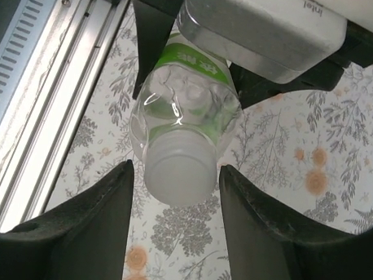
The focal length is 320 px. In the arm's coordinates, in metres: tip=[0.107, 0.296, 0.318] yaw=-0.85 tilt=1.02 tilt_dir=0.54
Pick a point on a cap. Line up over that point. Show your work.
Cap: at (178, 168)
Going straight down, the gripper lands at: (175, 171)
Gap right in the image ~ -0.003 m
Gap up in the image ~ 0.001 m
Image right, in the arm's axes = (cos(yaw), sin(yaw)) = (cos(-0.85), sin(-0.85)) = (0.660, -0.751)
Image up, in the arm's axes = (-sin(yaw), cos(yaw)) = (0.751, 0.660)
Move = gap right * image right + gap up * image up = -0.003 * (0.660, -0.751) + 0.001 * (0.751, 0.660) = (-0.001, 0.003) m
New position = tip + move = (0.107, 0.296) + (-0.001, 0.003) = (0.106, 0.299) m
Distance to move = sqrt((-0.001)**2 + 0.003**2) = 0.003 m
Lined up already (within 0.02 m)? 0.003 < 0.02, so yes
